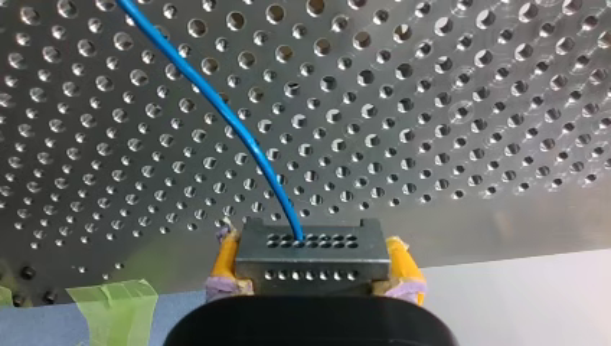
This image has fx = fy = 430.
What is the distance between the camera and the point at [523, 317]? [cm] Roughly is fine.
About 47cm.
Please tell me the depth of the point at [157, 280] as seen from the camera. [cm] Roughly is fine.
The depth is 34cm.
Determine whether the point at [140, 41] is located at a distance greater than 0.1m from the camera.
Yep.
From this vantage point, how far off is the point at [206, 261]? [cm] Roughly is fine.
Estimated at 32cm.
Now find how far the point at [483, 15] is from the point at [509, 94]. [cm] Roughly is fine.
approx 5cm
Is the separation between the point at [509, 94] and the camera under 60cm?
Yep.
